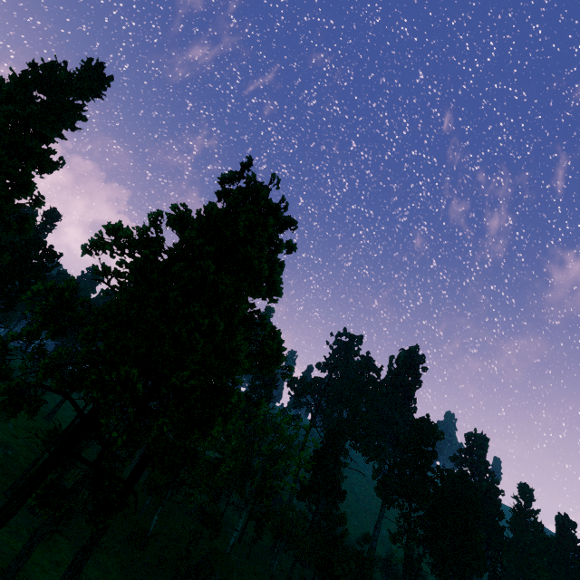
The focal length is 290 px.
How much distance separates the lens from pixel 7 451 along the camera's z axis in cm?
4003

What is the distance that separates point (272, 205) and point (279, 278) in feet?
15.6

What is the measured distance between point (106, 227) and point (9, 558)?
33284 mm

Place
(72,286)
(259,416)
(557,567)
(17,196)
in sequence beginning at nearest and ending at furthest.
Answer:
(72,286) → (259,416) → (17,196) → (557,567)

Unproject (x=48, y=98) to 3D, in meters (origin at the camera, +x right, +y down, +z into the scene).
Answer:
(-46.53, -36.93, 55.88)

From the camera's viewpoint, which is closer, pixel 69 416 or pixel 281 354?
pixel 281 354

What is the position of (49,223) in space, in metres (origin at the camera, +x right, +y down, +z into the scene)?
(-62.90, -17.41, 75.81)

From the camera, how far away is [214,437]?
1822cm

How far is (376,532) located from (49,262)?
9149cm

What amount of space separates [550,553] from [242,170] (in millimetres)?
108926

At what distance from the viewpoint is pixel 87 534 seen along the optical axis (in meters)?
35.9

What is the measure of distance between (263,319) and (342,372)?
6571cm

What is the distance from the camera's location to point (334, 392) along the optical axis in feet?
252

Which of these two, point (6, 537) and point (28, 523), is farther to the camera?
point (28, 523)

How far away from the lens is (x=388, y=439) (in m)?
75.7

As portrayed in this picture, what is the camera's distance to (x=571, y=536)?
7256 cm

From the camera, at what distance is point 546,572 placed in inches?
2675

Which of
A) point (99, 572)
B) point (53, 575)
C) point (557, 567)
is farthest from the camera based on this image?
point (557, 567)

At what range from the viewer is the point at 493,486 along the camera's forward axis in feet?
247

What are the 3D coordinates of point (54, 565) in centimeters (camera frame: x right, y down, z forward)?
(-2260, 2644, 2788)

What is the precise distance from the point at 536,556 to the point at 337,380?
197 ft

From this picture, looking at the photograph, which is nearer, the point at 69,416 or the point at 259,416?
the point at 259,416

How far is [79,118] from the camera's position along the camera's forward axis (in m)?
58.0
